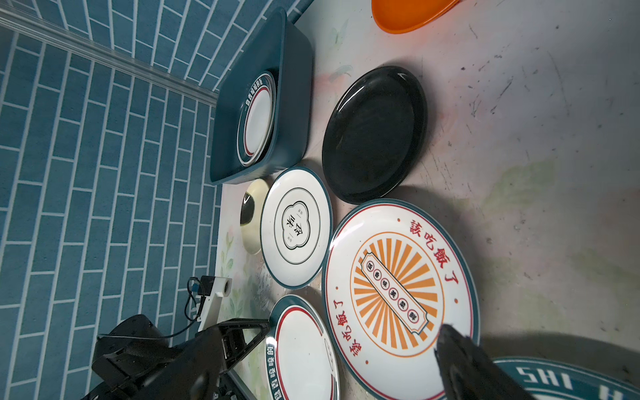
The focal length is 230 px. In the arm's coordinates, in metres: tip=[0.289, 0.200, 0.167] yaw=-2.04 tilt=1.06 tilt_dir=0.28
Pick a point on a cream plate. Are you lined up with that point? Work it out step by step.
Cream plate: pixel (398, 288)
Going straight down, the gripper lands at: (453, 303)
Gap right in the image ≈ -0.055 m
Gap up in the image ≈ 0.007 m
Image right, in the arm's axes = (cos(yaw), sin(yaw)) = (cos(-2.04), sin(-2.04)) = (-0.452, -0.892)
Image up, in the arm's axes = (-sin(yaw), cos(yaw)) = (0.892, -0.452)
Move = gap right × image right + gap up × image up = -0.055 × (-0.452, -0.892) + 0.007 × (0.892, -0.452) = (0.031, 0.046) m
Target = tip + move = (0.289, 0.200) + (0.031, 0.046) = (0.320, 0.246) m
Distance to move = √(0.031² + 0.046²) = 0.055 m
Lined up (within 0.02 m)? 0.055 ≥ 0.02, so no
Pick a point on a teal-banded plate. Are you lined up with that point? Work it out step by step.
Teal-banded plate: pixel (298, 352)
Going straight down, the gripper lands at: (453, 303)
Gap right in the image ≈ -0.244 m
Gap up in the image ≈ -0.096 m
Image right, in the arm's axes = (cos(yaw), sin(yaw)) = (cos(-2.04), sin(-2.04)) = (-0.452, -0.892)
Image up, in the arm's axes = (-sin(yaw), cos(yaw)) = (0.892, -0.452)
Move = gap right × image right + gap up × image up = -0.244 × (-0.452, -0.892) + (-0.096) × (0.892, -0.452) = (0.025, 0.261) m
Target = tip + move = (0.289, 0.200) + (0.025, 0.261) = (0.314, 0.461) m
Distance to move = √(0.025² + 0.261²) = 0.262 m
Lined up (within 0.02 m)? 0.262 ≥ 0.02, so no
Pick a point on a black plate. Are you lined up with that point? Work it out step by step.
Black plate: pixel (376, 127)
Going straight down, the gripper lands at: (453, 303)
Gap right in the image ≈ -0.066 m
Gap up in the image ≈ 0.179 m
Image right, in the arm's axes = (cos(yaw), sin(yaw)) = (cos(-2.04), sin(-2.04)) = (-0.452, -0.892)
Image up, in the arm's axes = (-sin(yaw), cos(yaw)) = (0.892, -0.452)
Move = gap right × image right + gap up × image up = -0.066 × (-0.452, -0.892) + 0.179 × (0.892, -0.452) = (0.190, -0.022) m
Target = tip + move = (0.289, 0.200) + (0.190, -0.022) = (0.479, 0.178) m
Distance to move = √(0.190² + (-0.022)²) = 0.191 m
Lined up (within 0.02 m)? 0.191 ≥ 0.02, so no
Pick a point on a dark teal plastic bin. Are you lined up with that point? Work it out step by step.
Dark teal plastic bin: pixel (290, 61)
Going straight down, the gripper lands at: (453, 303)
Gap right in the image ≈ -0.175 m
Gap up in the image ≈ 0.313 m
Image right, in the arm's axes = (cos(yaw), sin(yaw)) = (cos(-2.04), sin(-2.04)) = (-0.452, -0.892)
Image up, in the arm's axes = (-sin(yaw), cos(yaw)) = (0.892, -0.452)
Move = gap right × image right + gap up × image up = -0.175 × (-0.452, -0.892) + 0.313 × (0.892, -0.452) = (0.358, 0.015) m
Target = tip + move = (0.289, 0.200) + (0.358, 0.015) = (0.647, 0.215) m
Distance to move = √(0.358² + 0.015²) = 0.358 m
Lined up (within 0.02 m)? 0.358 ≥ 0.02, so no
